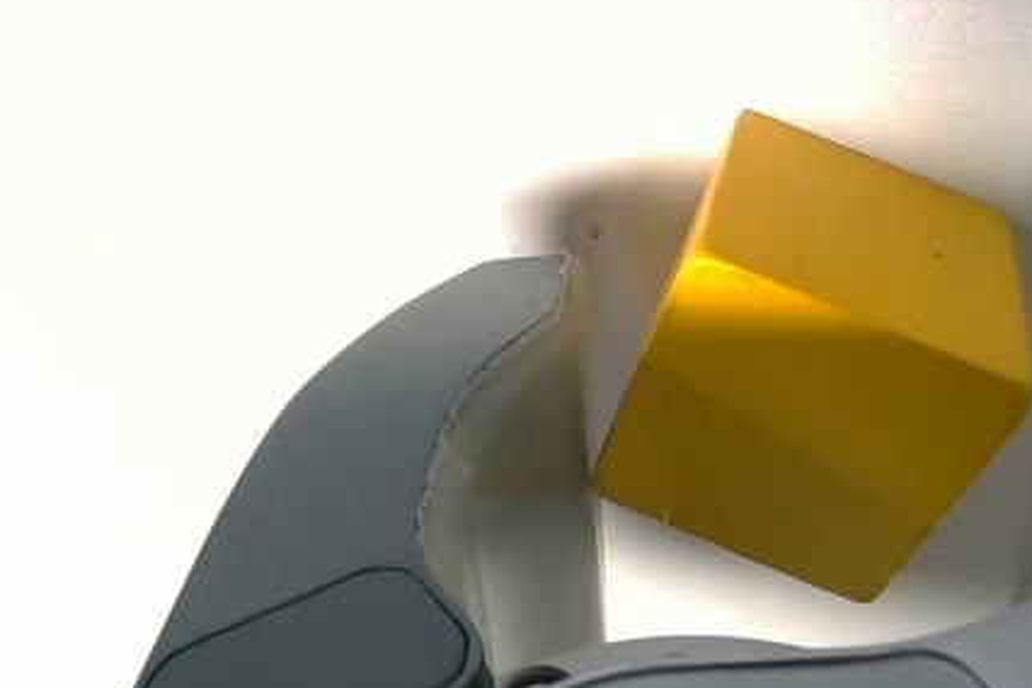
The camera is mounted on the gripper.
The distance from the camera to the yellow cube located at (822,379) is 10.1 centimetres.
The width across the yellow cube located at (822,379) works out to 3.9 centimetres.
